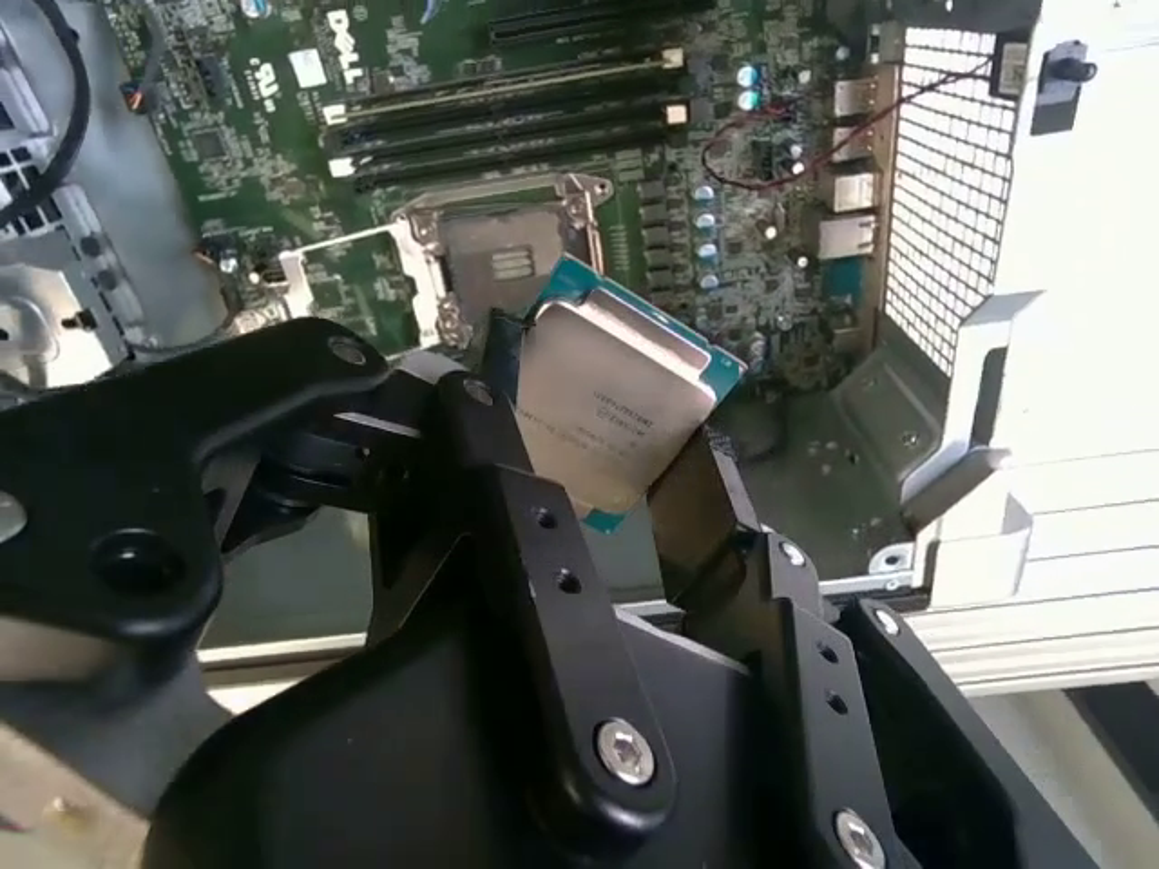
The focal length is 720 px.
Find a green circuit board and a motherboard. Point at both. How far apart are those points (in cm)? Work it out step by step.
Green circuit board: pixel (256, 71), depth ~ 30.0 cm
Motherboard: pixel (392, 163), depth ~ 31.6 cm
Gap across the image ~ 6.4 cm
Depth gap = 31.6 - 30.0 = 1.6 cm
Total distance = sqrt(gap across the image**2 + depth gap**2) = sqrt(6.4**2 + 1.6**2) = 6.6 cm
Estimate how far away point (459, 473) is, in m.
0.093
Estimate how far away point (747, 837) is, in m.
0.069
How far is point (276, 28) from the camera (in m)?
0.292
